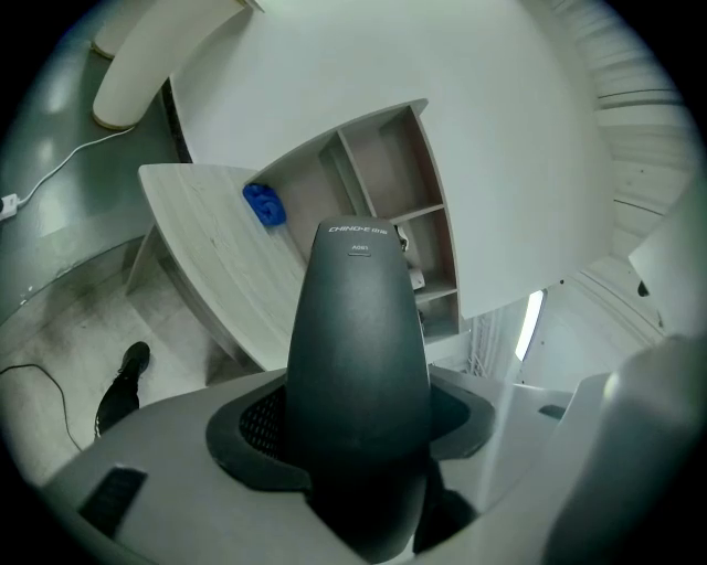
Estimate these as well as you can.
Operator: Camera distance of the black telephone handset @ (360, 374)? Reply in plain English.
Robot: From the lens, the black telephone handset @ (360, 374) is about 73 millimeters away.
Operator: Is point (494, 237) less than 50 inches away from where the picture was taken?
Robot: Yes
